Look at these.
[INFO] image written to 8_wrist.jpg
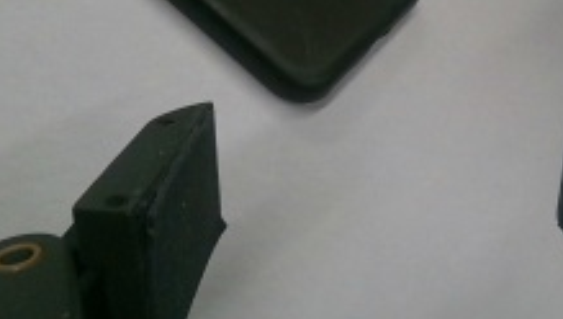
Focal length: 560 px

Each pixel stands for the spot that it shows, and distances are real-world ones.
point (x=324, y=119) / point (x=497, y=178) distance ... 6.2 centimeters
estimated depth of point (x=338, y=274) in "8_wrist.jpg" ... 14.8 centimeters
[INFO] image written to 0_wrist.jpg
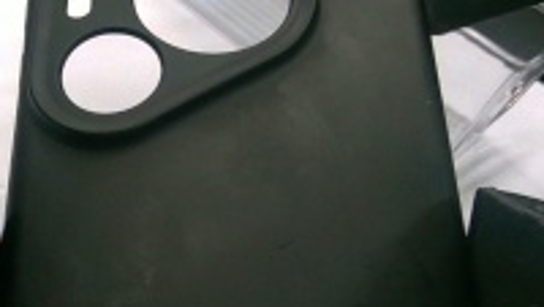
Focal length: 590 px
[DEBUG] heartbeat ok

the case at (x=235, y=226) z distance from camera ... 8.9 centimeters
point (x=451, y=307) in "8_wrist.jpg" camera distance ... 15.4 centimeters
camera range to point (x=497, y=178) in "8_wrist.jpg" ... 17.9 centimeters
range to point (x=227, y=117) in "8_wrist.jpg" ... 15.8 centimeters
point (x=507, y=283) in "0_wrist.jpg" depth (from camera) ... 8.9 centimeters
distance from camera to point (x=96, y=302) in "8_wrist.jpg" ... 7.1 centimeters
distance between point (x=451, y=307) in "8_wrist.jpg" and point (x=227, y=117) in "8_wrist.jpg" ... 8.2 centimeters
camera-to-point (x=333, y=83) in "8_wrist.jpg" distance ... 16.5 centimeters
